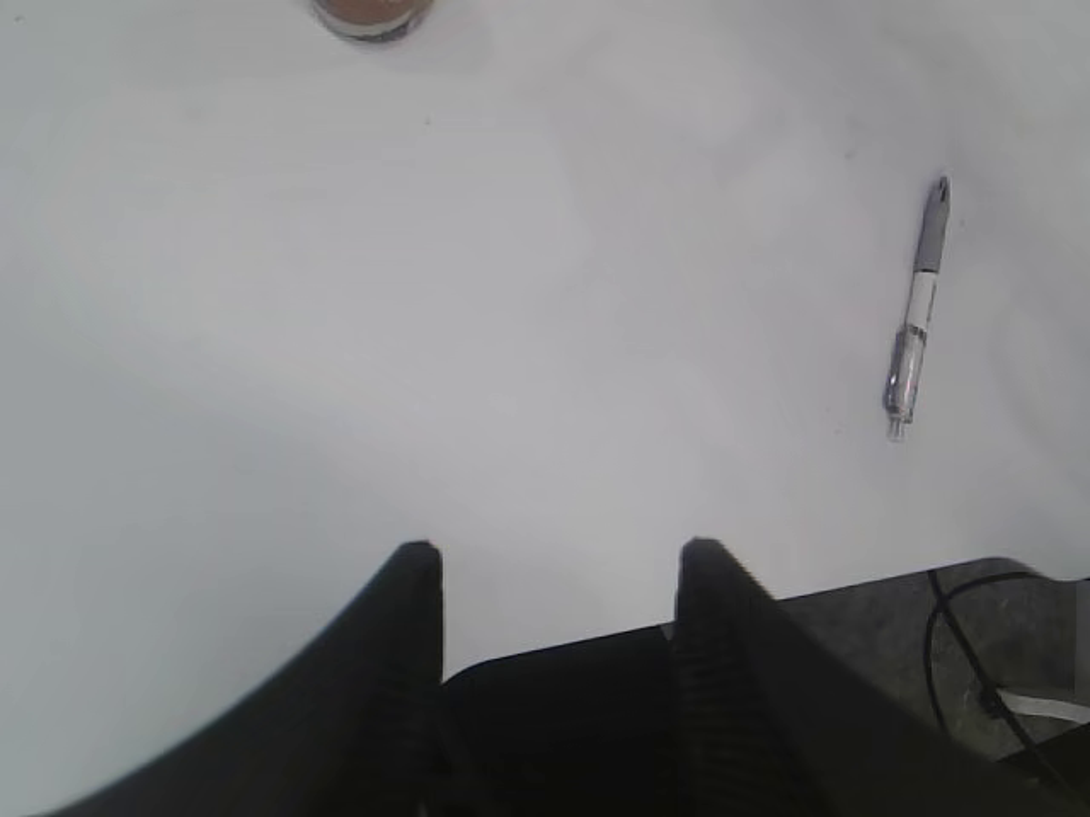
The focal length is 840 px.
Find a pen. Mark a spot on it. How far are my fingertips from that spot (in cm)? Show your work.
Where the fingertips would meet: pixel (561, 601), depth ≈ 12.0 cm
Pen: pixel (903, 383), depth ≈ 45.8 cm
Forward = object depth - fingertip depth = 45.8 - 12.0 = 33.8 cm
Right of the fingertips ≈ 19.2 cm
Down from the fingertips ≈ -3.0 cm
Total distance = √(forward² + right² + down²) = √(33.8² + 19.2² + (-3.0)²) = 39.0 cm
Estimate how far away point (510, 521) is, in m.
0.402
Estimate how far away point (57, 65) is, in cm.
34.7
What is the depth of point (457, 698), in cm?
44.8
